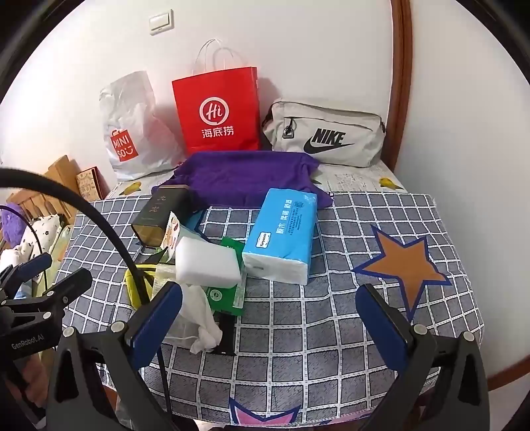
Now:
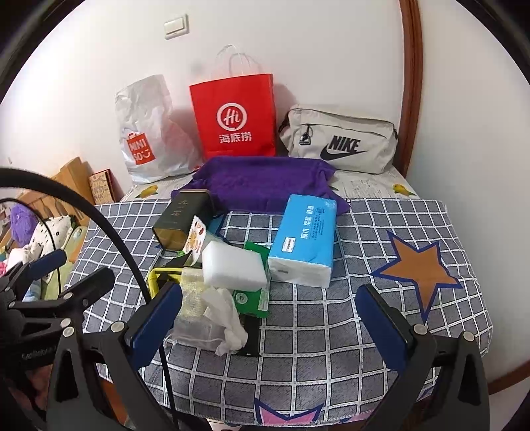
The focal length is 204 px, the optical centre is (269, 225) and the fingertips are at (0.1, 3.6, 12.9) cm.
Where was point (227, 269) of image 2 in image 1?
[200, 265]
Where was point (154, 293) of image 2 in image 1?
[132, 290]
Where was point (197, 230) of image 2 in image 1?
[172, 226]
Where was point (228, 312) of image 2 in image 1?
[202, 310]
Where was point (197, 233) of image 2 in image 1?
[172, 229]
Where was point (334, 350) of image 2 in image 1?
[311, 350]
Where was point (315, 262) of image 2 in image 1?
[291, 258]
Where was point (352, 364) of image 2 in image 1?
[330, 365]
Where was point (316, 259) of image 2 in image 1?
[291, 255]
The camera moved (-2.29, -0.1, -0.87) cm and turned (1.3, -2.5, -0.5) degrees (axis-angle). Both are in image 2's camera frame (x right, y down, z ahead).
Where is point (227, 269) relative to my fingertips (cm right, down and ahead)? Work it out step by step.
Match in image 1: (200, 265)
Lens distortion: too large to triangulate
Depth ≈ 23.8 cm
Right of the camera = (x - centre x) * depth / focal length = (227 - 269) * 23.8 / 204 = -4.9 cm
Down from the camera = (y - centre y) * depth / focal length = (269 - 225) * 23.8 / 204 = 5.1 cm
Offset = (right, down, depth) - fingertips = (-4.9, 5.1, 23.8) - (0.1, 3.6, 12.9) = (-5.0, 1.5, 10.9) cm
Would closing now pinch that exact spot? no
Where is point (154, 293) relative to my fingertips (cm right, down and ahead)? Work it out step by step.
Match in image 1: (132, 290)
Lens distortion: too large to triangulate
Depth ≈ 24.7 cm
Right of the camera ≈ -16.4 cm
Down from the camera ≈ 9.7 cm
Offset = (right, down, depth) - fingertips = (-16.4, 9.7, 24.7) - (0.1, 3.6, 12.9) = (-16.5, 6.1, 11.8) cm
Would closing now pinch that exact spot? no
